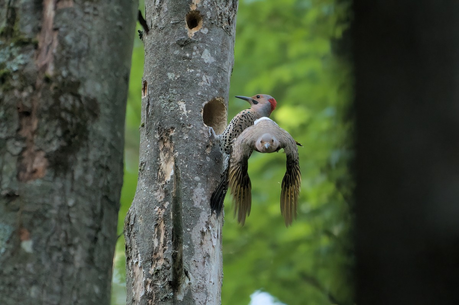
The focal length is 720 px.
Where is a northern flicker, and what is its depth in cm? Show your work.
Pixel: (232, 134)
Opposite edges: (210, 206), (259, 94)
Apparent size = sqrt((259 - 210)^2 + (206 - 94)^2) = 122 px
Real size ≈ 25.0 cm
Depth = focal length * real size / apparent size = 720 * 25.0 / 122 = 147.5 cm
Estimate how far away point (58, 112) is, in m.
0.853
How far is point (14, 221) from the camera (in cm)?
83.1
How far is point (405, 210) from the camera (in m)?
0.678
